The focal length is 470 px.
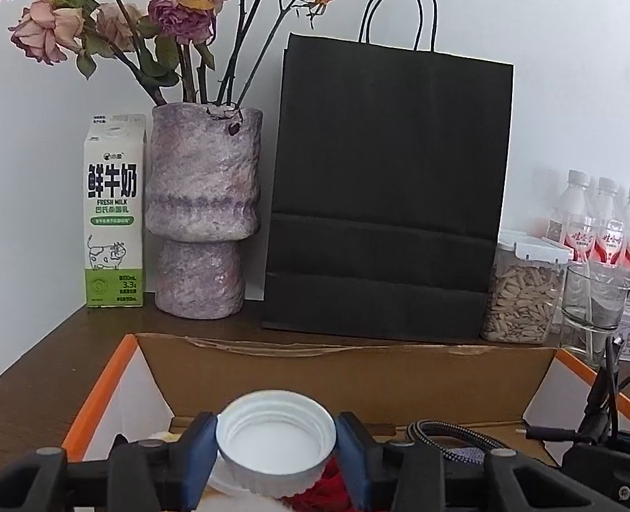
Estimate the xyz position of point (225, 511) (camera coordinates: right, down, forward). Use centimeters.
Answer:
(-3.6, 10.6, 17.1)

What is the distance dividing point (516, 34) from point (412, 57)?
0.697ft

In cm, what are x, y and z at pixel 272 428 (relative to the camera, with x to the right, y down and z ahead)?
(-1.3, 5.5, 14.3)

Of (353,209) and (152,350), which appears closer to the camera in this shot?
(152,350)

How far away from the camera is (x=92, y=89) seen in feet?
1.843

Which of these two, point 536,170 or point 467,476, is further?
point 536,170

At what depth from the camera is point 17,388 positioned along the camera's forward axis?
32.3cm

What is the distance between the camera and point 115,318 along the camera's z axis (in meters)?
0.499

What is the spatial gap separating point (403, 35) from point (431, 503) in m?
0.588

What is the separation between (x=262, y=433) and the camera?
0.141 meters

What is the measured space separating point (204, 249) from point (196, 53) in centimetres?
21.4

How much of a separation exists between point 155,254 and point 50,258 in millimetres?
201

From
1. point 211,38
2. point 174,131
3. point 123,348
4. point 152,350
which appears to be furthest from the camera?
point 174,131

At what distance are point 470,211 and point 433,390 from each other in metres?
0.236

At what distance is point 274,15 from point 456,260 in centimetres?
37.3

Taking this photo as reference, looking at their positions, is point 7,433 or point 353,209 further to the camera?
point 353,209

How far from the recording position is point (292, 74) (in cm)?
47.3

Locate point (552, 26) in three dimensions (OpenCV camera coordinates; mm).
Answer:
(345, -338, 552)

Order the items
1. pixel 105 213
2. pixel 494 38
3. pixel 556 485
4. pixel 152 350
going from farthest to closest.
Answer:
pixel 494 38, pixel 105 213, pixel 152 350, pixel 556 485

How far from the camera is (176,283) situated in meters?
0.515

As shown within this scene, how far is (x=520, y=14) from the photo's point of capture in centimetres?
54.9

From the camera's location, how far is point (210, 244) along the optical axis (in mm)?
505

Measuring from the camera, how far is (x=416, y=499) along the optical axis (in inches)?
2.93
